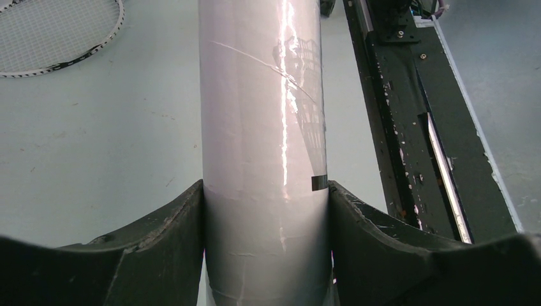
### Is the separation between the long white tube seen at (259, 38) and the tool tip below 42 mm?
No

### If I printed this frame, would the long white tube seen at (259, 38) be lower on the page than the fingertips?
No

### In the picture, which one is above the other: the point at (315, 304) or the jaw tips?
The jaw tips

